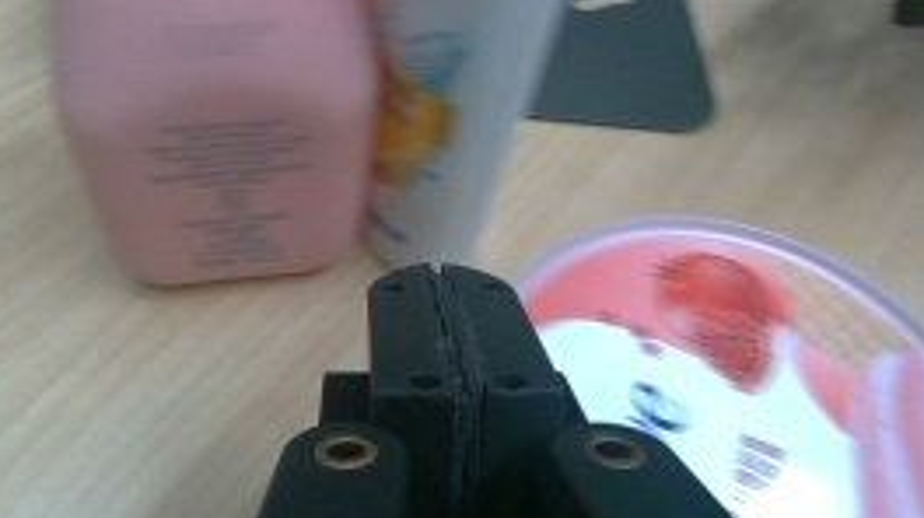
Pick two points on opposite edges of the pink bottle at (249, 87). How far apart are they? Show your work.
Physical size ≈ 6.6 cm
Edges: (57, 87), (376, 87)
Apparent size = 376 - 57 = 319 px
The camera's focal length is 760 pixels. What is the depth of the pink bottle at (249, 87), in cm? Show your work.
Depth = focal length · physical size / apparent size = 760 · 6.6 / 319 = 15.7 cm
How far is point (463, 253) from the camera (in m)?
0.22
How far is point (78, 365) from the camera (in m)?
0.20
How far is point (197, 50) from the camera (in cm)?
14.5
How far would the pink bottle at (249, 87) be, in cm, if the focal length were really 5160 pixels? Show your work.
Depth = focal length · physical size / apparent size = 5160 · 6.6 / 319 = 106.8 cm
